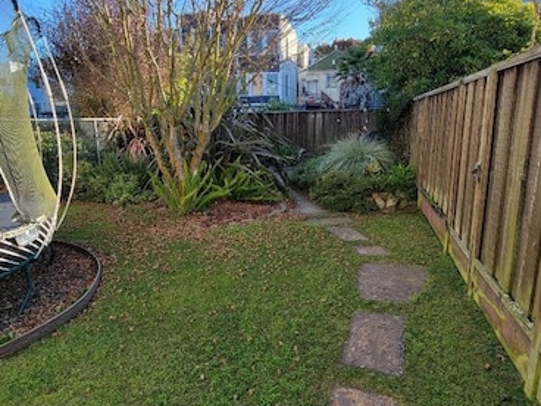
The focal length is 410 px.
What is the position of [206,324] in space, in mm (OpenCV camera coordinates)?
(-444, 829, 2751)

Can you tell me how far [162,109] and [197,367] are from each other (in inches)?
156

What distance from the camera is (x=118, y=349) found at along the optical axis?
246 centimetres

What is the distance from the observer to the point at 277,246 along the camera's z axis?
433 cm

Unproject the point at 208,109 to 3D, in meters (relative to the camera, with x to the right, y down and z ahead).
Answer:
(-0.88, -1.28, 5.58)

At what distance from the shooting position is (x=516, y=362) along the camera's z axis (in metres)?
2.17

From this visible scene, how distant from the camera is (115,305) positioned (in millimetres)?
3039

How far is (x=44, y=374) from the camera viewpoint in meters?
2.20

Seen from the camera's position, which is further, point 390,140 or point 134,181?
point 390,140

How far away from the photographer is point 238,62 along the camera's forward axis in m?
5.96

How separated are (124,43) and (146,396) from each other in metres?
4.47

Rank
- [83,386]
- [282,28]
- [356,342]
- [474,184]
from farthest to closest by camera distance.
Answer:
[282,28] → [474,184] → [356,342] → [83,386]

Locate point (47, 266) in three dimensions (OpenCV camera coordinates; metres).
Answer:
(-2.13, 0.61, 3.75)

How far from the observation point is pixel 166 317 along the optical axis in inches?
113

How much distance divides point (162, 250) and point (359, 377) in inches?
104

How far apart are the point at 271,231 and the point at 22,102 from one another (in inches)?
114

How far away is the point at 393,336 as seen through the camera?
101 inches

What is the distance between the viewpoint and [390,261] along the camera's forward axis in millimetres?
3878

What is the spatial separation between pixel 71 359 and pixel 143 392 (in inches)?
23.5

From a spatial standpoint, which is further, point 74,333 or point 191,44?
point 191,44

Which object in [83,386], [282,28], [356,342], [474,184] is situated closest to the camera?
[83,386]

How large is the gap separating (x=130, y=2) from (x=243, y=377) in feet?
15.3
